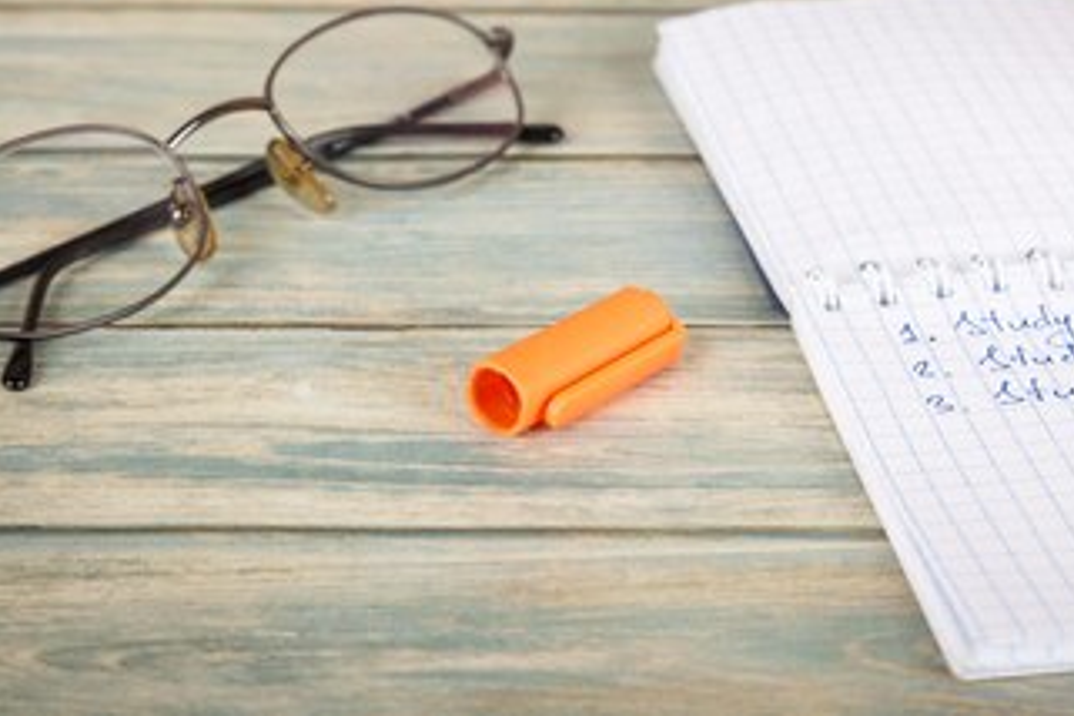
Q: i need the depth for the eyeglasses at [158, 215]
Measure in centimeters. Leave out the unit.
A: 76.0
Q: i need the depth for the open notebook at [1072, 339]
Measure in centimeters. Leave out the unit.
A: 72.1
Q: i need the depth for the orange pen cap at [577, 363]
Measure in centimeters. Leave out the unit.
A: 71.1
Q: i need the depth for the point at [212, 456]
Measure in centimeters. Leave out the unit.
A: 69.7
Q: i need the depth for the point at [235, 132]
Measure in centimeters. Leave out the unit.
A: 79.4
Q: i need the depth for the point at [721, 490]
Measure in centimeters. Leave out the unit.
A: 69.3
